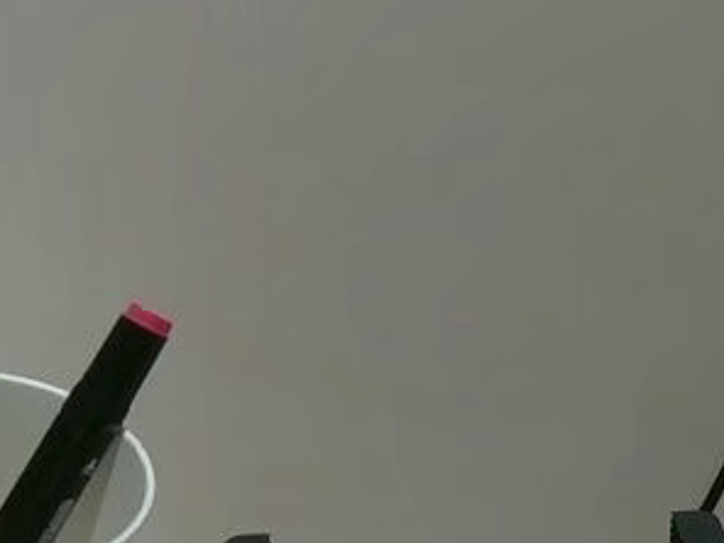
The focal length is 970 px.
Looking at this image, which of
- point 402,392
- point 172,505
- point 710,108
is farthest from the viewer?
point 172,505

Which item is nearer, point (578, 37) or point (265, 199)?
point (578, 37)

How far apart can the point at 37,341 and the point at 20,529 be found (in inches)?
5.20

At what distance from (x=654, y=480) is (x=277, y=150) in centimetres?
16.4

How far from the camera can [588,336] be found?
29.8 centimetres

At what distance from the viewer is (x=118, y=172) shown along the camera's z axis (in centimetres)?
35.6

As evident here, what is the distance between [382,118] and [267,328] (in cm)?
8.9

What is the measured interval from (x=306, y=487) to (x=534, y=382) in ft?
0.33

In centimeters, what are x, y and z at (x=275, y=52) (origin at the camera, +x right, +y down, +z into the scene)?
(-2.8, -7.1, 31.8)

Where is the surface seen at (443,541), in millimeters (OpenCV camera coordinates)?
(29, 96, 340)

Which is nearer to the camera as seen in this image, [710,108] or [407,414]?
[710,108]

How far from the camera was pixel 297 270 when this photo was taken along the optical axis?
1.101ft

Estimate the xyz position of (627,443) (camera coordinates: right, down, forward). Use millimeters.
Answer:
(85, 55, 303)

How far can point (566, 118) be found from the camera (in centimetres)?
28.4

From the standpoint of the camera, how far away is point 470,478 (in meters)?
0.33

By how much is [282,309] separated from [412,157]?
0.07m

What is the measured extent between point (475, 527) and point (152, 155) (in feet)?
0.57

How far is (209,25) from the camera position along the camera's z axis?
325 mm

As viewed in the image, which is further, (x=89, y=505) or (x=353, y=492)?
(x=353, y=492)

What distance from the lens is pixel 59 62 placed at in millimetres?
354

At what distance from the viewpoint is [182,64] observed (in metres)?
0.33

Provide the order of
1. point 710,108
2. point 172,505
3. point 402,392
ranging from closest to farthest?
1. point 710,108
2. point 402,392
3. point 172,505

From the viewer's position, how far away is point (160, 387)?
373 mm
